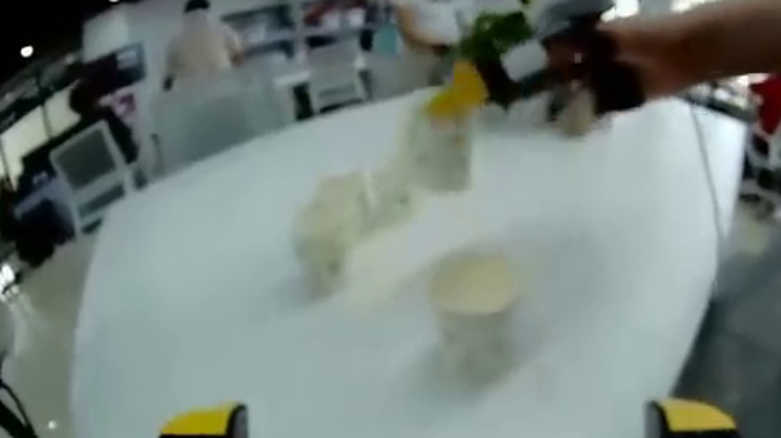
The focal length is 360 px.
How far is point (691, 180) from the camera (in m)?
0.613
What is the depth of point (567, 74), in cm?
25.6
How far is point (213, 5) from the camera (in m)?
3.080
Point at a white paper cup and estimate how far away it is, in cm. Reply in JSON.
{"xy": [473, 287], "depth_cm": 26.2}
